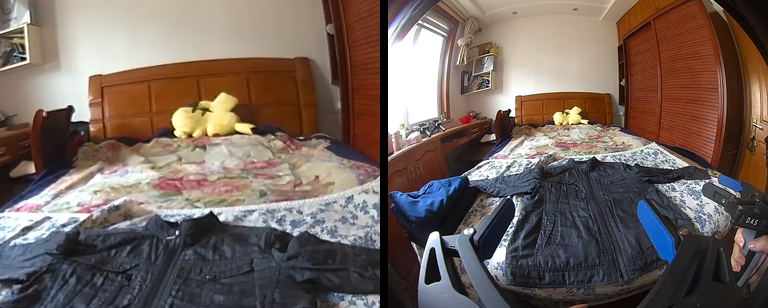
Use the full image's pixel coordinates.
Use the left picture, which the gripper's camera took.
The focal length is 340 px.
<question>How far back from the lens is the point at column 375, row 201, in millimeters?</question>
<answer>793 mm.</answer>
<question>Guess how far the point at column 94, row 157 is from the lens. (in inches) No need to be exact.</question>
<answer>71 in.</answer>
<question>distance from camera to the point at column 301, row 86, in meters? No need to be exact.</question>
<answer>2.10 m.</answer>
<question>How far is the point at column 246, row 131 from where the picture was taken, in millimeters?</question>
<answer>1882 mm.</answer>
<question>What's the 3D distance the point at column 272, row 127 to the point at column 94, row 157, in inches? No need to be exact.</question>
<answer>40 in.</answer>
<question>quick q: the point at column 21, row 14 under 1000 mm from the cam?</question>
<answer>Nope.</answer>
